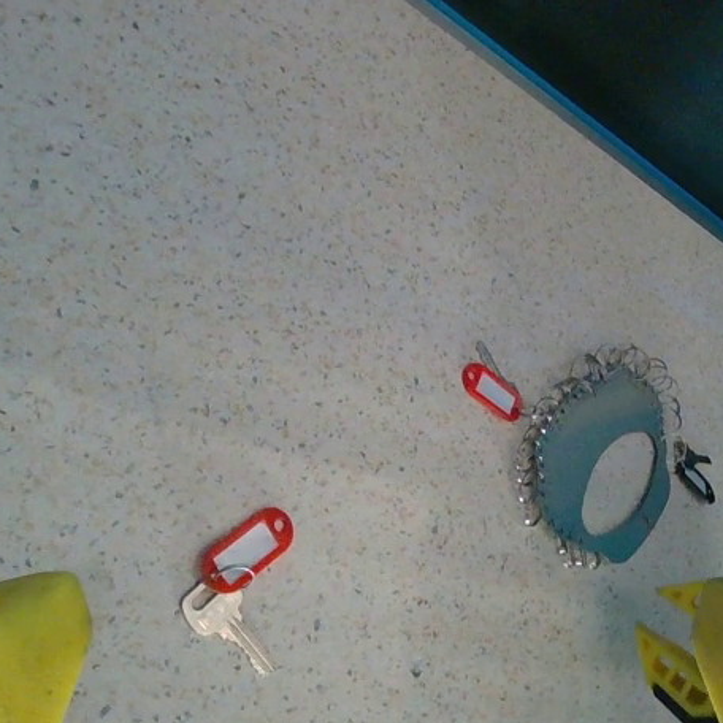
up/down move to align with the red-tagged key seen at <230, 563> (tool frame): down 4.8 in
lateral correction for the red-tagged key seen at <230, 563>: left 2.7 in
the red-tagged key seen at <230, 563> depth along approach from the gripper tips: 5.3 in
